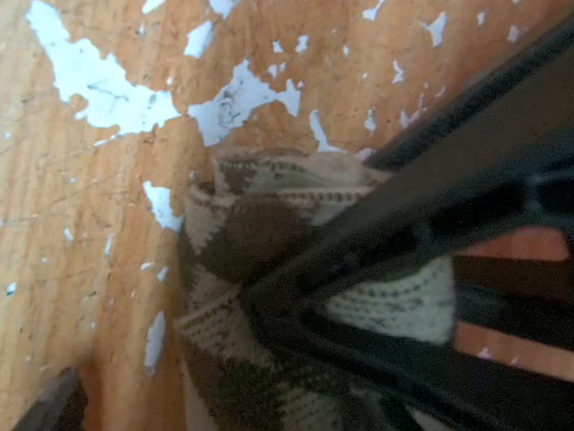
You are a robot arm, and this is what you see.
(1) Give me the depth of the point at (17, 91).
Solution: Around 7.8 cm
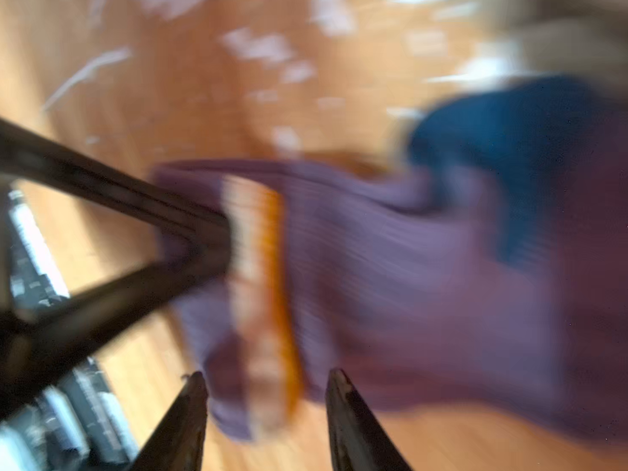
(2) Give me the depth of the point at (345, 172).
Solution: Around 9.7 cm
